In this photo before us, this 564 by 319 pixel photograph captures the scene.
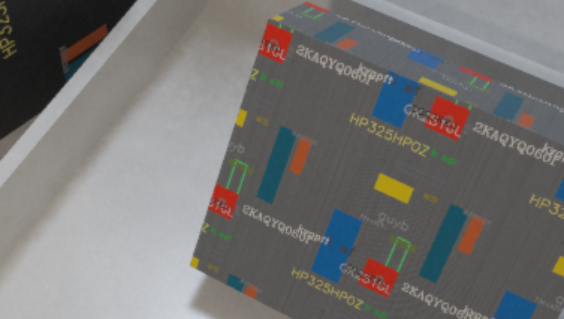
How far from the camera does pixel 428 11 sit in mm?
825

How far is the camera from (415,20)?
0.715 meters

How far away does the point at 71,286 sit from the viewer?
652 mm

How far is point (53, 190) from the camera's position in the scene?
68.5 centimetres

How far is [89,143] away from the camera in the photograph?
0.707 metres

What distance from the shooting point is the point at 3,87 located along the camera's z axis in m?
0.684

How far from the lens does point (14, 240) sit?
0.661m

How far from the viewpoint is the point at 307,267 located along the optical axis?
1.960ft

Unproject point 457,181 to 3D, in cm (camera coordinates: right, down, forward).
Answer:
(9.8, 1.3, 54.6)

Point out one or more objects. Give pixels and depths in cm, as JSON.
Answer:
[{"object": "box", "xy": [409, 205], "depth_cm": 56.1}]
